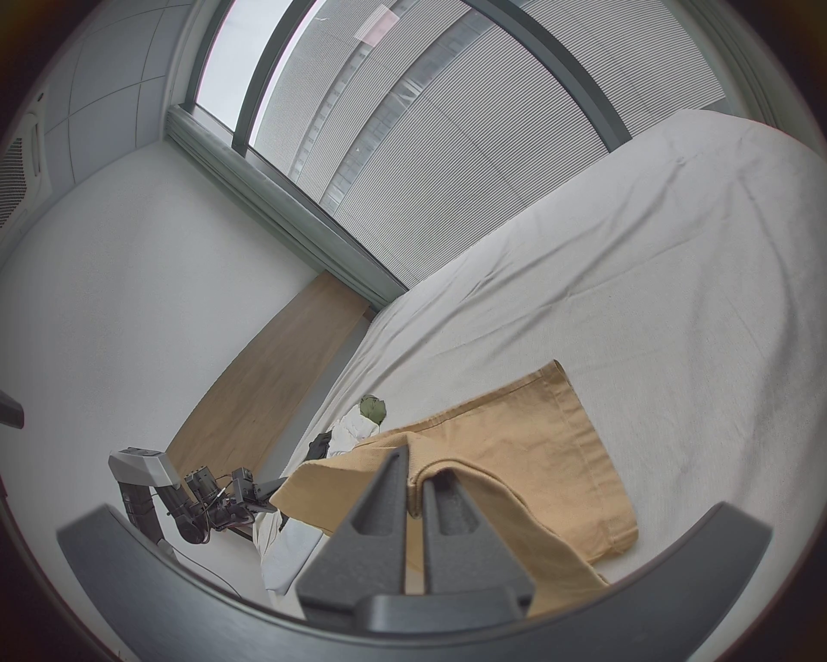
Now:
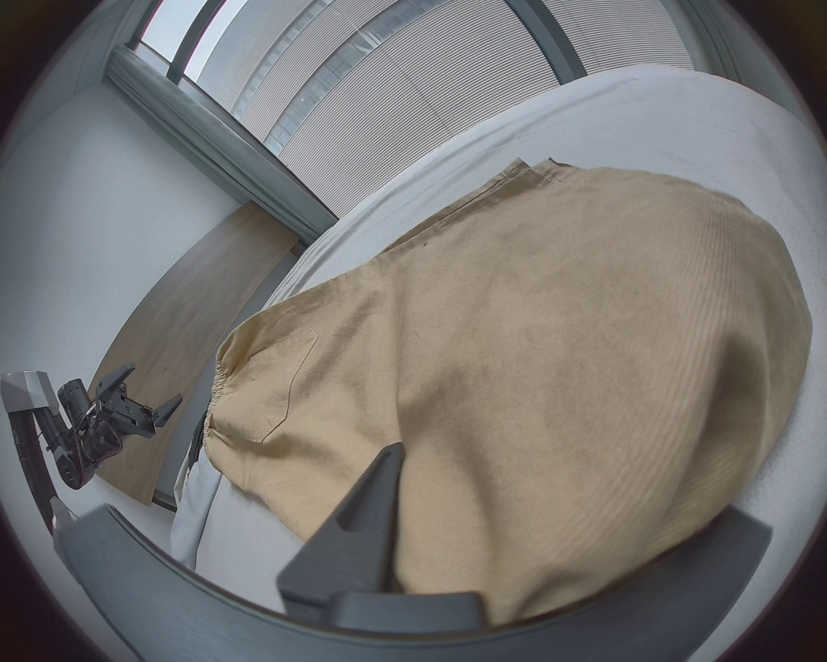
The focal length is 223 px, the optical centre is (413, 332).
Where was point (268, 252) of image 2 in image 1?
[344, 318]
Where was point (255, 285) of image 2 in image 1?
[333, 350]
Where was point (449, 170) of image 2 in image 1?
[511, 313]
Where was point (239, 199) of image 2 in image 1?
[315, 268]
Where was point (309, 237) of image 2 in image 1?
[378, 303]
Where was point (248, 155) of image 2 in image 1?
[322, 232]
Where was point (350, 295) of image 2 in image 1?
[439, 442]
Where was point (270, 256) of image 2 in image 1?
[346, 322]
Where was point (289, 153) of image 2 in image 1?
[358, 228]
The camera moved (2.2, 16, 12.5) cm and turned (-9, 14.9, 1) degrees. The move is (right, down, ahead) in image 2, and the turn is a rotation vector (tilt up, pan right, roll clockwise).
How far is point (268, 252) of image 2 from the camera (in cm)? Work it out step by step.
Match in image 1: (344, 318)
Lens distortion: too large to triangulate
Depth ~ 103.8 cm
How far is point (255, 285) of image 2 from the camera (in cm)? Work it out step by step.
Match in image 1: (333, 350)
Lens distortion: too large to triangulate
Depth ~ 94.1 cm
